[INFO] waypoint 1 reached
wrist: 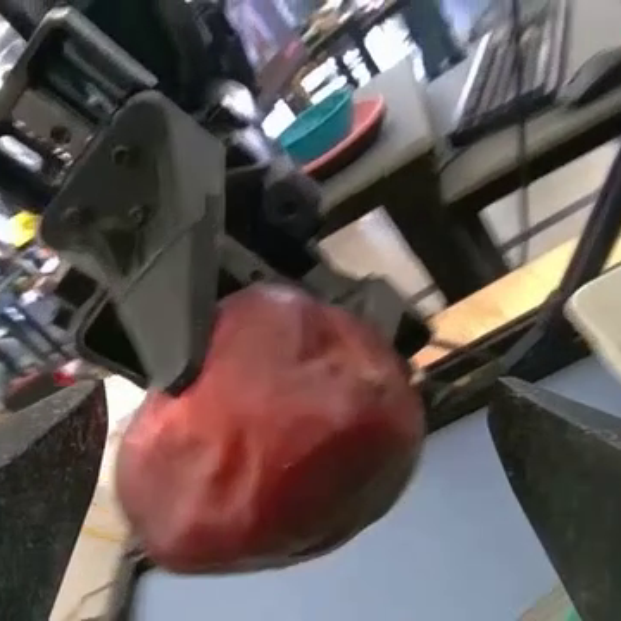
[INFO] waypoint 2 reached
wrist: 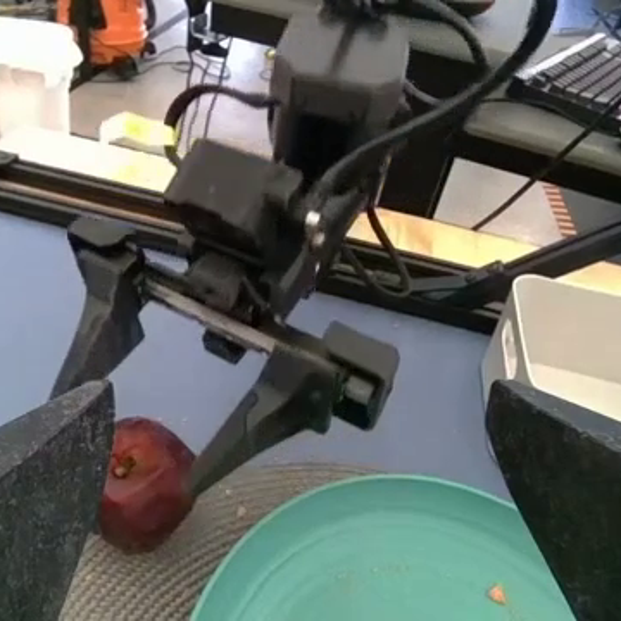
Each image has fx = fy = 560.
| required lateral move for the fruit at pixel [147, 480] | left |
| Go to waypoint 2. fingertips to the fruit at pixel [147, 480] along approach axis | 131 millimetres |
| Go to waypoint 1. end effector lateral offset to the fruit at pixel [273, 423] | 6 millimetres to the left |
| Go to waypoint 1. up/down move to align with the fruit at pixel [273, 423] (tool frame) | 3 millimetres down |
